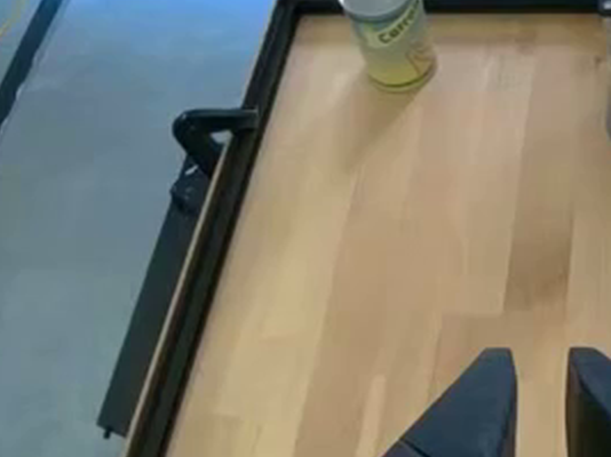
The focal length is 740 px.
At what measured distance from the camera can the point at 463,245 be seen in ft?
1.94

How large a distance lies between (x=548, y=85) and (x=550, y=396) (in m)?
0.29

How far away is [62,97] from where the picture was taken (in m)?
2.11

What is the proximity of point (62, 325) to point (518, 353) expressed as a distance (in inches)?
53.91

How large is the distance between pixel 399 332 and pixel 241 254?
0.526 ft

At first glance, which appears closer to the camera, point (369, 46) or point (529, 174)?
point (529, 174)

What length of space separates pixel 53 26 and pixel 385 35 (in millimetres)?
1864

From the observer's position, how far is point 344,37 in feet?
2.45

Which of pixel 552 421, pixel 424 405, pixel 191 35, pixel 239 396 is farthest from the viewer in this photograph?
pixel 191 35

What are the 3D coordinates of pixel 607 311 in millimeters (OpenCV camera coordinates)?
(225, 62, 522)

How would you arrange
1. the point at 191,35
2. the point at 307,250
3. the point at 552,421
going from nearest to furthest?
the point at 552,421
the point at 307,250
the point at 191,35

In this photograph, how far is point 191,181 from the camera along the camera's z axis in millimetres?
1104

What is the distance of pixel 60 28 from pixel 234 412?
6.345ft

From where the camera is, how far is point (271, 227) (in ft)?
2.16

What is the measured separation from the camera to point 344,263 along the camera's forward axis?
617 millimetres

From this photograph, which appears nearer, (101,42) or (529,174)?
(529,174)

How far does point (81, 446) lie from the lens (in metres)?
1.55

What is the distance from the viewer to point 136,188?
1865mm

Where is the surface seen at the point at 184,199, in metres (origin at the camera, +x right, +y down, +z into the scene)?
(-0.158, -0.038, 1.068)

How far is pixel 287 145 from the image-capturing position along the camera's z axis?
27.53 inches

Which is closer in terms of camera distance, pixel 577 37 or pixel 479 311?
pixel 479 311

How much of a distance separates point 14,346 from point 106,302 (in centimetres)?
21.3

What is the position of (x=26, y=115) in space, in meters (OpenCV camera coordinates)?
(-0.703, -0.291, 2.123)
